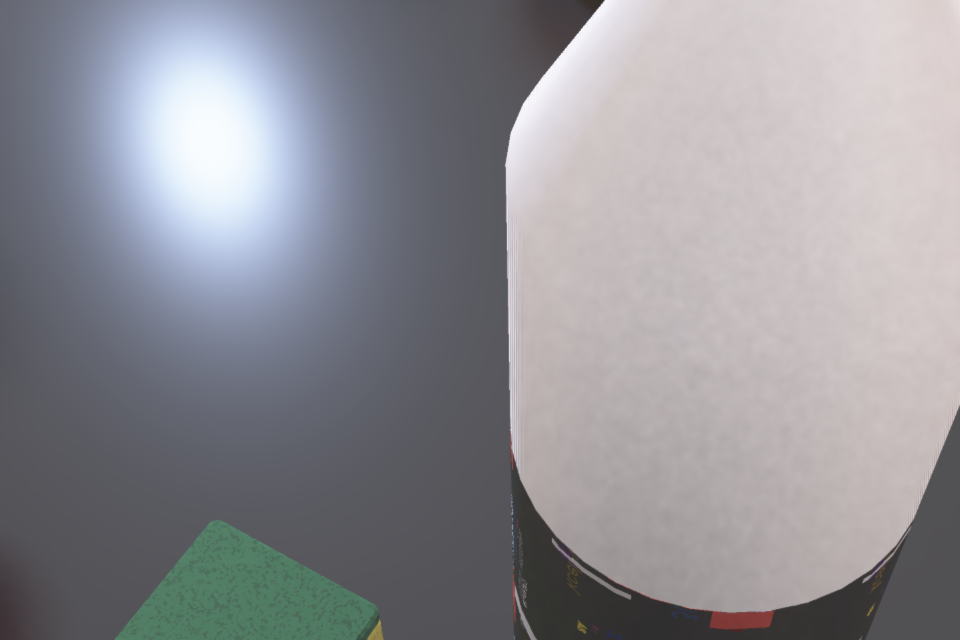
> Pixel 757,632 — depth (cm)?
28.7 centimetres
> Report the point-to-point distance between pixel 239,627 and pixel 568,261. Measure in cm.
23.0 centimetres
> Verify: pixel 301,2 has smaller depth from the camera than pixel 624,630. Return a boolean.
false
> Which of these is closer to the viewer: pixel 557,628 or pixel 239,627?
pixel 557,628
